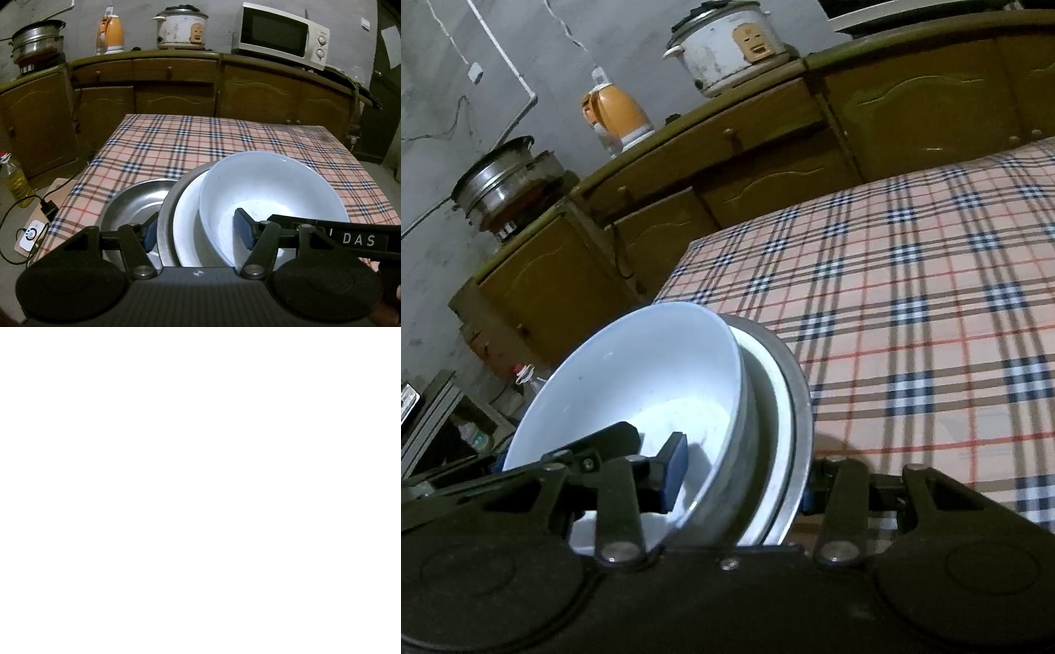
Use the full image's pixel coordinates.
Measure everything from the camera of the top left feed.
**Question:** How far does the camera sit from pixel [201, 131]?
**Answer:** 56.6 centimetres

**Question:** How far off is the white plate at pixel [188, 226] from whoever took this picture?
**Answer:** 11.7 centimetres

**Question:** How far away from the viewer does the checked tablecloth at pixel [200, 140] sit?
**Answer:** 52.4 centimetres

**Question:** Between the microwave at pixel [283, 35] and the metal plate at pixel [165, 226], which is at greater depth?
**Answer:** The microwave

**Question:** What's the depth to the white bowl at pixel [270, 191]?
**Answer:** 17.3 centimetres

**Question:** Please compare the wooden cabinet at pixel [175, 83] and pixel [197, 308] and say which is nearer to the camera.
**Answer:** Pixel [197, 308]

